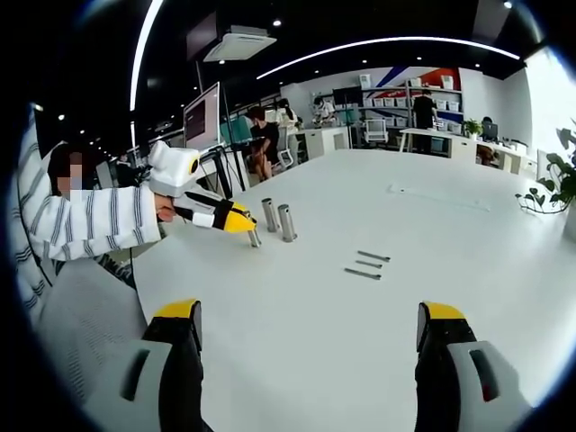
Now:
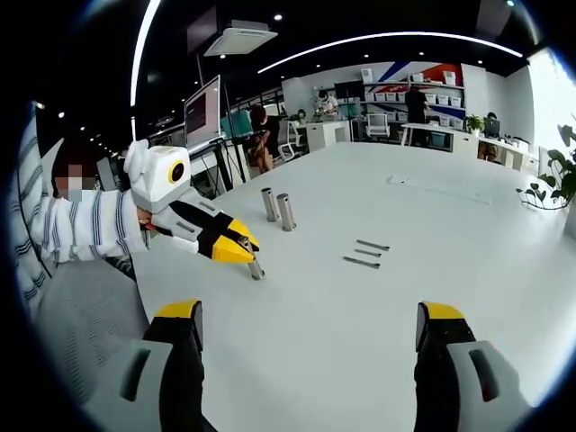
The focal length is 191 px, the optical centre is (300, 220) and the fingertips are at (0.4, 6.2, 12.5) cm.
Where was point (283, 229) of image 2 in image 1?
[283, 240]
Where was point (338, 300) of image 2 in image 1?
[340, 311]
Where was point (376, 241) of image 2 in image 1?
[377, 252]
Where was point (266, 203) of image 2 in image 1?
[267, 213]
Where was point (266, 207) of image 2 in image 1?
[267, 217]
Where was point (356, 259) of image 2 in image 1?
[357, 271]
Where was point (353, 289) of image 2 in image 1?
[354, 300]
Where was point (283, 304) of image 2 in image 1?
[284, 313]
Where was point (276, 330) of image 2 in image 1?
[277, 338]
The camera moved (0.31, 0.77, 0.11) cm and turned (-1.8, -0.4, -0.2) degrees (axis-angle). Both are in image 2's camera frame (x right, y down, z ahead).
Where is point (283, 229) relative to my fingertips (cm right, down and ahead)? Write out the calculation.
In image 1: (283, 240)
Lens distortion: small
Without the rotation = (283, 240) rotated by (1.8, 0.4, 0.2) degrees = (284, 234)
Parallax in y = 234 - 229 = 5 px, too small to triangulate
Depth ≈ 34.5 cm
Right of the camera = (x - centre x) × depth / focal length = (283 - 300) × 34.5 / 191 = -3.1 cm
Down from the camera = (y - centre y) × depth / focal length = (229 - 220) × 34.5 / 191 = 1.6 cm
Offset = (right, down, depth) - fingertips = (-3.1, 1.6, 34.5) - (0.4, 6.2, 12.5) = (-3.5, -4.6, 22.0) cm
Between the fingers? no
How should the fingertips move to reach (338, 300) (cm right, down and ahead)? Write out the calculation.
In image 1: (340, 311)
Lens distortion: small
Without the rotation = (340, 311) rotated by (1.8, 0.4, 0.2) degrees = (341, 304)
Parallax in y = 304 - 300 = 4 px, too small to triangulate
Depth ≈ 20.0 cm
Right of the camera ≈ 4.4 cm
Down from the camera ≈ 9.1 cm
Offset = (right, down, depth) - fingertips = (4.4, 9.1, 20.0) - (0.4, 6.2, 12.5) = (4.0, 2.9, 7.5) cm
Between the fingers? no
